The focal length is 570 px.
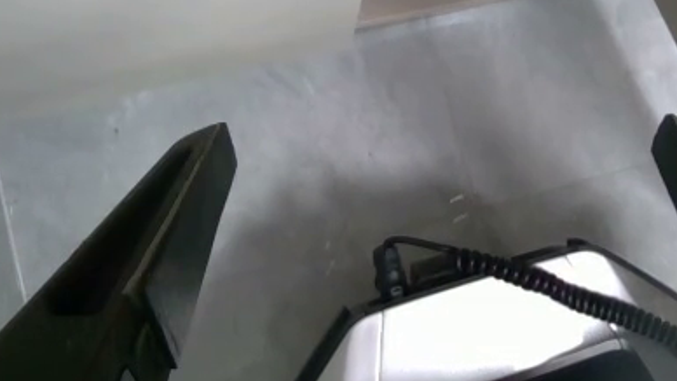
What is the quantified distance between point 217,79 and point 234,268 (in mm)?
236

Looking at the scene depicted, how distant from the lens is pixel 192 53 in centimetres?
55.1

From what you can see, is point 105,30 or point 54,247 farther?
point 54,247

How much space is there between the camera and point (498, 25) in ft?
2.54

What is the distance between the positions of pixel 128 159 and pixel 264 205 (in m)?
0.17

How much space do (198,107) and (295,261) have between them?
0.23 m

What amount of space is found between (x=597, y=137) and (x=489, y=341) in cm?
41.4

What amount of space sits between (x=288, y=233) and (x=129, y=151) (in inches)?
8.47

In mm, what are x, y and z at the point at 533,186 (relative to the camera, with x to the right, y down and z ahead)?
(267, -6, 756)

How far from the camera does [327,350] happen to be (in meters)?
0.51

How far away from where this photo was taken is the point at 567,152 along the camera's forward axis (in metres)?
0.76

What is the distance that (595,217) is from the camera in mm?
756

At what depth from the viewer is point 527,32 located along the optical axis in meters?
0.77

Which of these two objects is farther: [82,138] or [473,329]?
[82,138]

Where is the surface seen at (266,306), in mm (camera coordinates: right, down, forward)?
(-87, 142, 724)

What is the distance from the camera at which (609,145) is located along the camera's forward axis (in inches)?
30.13

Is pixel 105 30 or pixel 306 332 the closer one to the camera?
pixel 105 30

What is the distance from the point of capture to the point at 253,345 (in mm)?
721

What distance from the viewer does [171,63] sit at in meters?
0.57

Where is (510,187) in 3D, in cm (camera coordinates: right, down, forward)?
(23.4, -0.4, 75.4)

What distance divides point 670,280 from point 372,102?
486mm
